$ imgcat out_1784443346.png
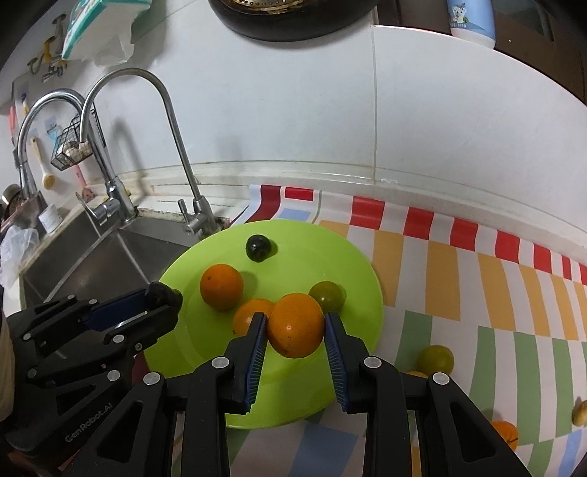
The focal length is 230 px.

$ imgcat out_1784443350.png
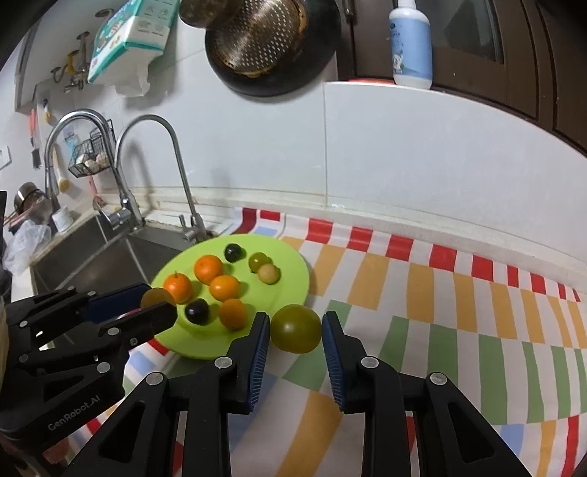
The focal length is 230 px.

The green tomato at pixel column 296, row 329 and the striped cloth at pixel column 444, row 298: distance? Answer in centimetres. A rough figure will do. 24 centimetres
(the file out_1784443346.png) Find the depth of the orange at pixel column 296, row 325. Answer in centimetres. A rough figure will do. 10 centimetres
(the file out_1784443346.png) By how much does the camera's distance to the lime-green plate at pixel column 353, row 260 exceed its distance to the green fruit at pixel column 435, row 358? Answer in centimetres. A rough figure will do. 9 centimetres
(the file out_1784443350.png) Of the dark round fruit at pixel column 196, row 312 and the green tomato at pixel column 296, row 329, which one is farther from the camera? The dark round fruit
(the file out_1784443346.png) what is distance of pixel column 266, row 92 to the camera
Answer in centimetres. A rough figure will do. 26 centimetres
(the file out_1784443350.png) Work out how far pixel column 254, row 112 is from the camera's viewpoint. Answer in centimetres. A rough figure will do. 35 centimetres
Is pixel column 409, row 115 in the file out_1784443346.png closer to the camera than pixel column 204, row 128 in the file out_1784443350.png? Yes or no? Yes
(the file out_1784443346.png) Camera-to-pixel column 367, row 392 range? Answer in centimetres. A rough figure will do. 6 centimetres
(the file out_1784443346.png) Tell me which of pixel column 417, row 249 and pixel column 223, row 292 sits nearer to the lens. Pixel column 223, row 292
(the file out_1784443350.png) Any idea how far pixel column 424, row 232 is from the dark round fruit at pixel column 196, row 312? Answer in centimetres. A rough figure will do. 33 centimetres
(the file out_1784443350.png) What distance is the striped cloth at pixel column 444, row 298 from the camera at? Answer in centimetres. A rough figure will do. 25 centimetres
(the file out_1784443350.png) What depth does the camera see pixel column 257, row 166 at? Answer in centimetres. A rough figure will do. 40 centimetres
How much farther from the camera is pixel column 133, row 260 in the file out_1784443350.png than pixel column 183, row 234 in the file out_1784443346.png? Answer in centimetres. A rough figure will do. 7 centimetres
